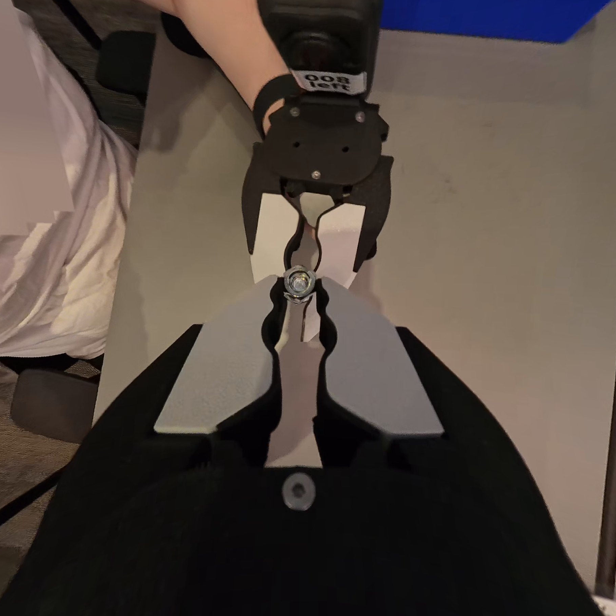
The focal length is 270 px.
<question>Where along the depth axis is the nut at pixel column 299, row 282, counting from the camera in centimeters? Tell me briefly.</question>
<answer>The nut at pixel column 299, row 282 appears at a camera distance of 14.2 centimetres.</answer>
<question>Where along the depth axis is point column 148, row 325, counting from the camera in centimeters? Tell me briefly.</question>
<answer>Point column 148, row 325 appears at a camera distance of 31.2 centimetres.</answer>
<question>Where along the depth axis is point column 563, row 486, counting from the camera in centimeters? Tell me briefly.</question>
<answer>Point column 563, row 486 appears at a camera distance of 31.9 centimetres.</answer>
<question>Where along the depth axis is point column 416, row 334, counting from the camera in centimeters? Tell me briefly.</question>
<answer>Point column 416, row 334 appears at a camera distance of 31.8 centimetres.</answer>
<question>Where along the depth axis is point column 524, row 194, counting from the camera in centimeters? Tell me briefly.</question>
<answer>Point column 524, row 194 appears at a camera distance of 32.1 centimetres.</answer>
